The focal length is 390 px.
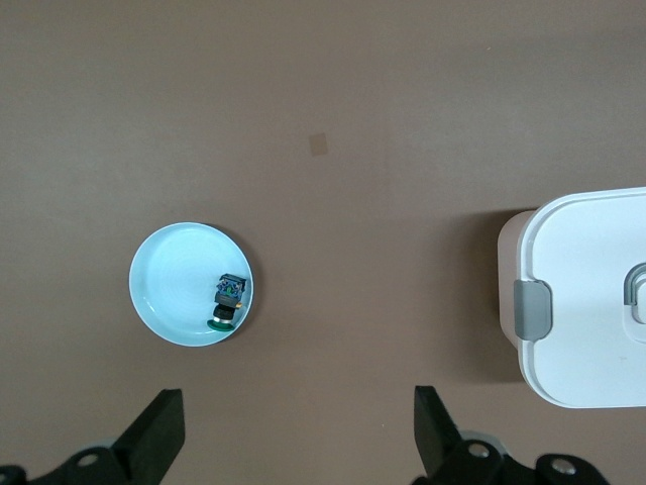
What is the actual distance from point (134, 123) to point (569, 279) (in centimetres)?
60.2

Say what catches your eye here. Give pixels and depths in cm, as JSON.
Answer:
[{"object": "plate", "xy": [172, 282], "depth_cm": 59.0}]

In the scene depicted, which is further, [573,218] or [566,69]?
[566,69]

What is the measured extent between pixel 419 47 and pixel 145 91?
1.293 feet

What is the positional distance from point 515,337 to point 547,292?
0.231 ft

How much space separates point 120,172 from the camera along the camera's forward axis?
57.9cm

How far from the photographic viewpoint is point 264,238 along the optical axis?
57.9 centimetres

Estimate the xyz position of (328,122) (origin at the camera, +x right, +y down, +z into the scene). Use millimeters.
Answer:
(3, -176, 555)

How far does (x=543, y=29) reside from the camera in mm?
526

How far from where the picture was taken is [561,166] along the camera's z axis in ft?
1.79

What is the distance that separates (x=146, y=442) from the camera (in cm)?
11.9

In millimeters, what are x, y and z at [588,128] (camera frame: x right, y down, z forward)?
(365, -164, 538)

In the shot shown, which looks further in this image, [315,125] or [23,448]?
[23,448]

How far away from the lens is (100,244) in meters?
0.59

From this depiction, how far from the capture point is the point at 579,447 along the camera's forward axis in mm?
591

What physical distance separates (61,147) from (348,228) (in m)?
0.45

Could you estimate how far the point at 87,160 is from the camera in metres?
0.58

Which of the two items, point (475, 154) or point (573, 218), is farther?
point (475, 154)
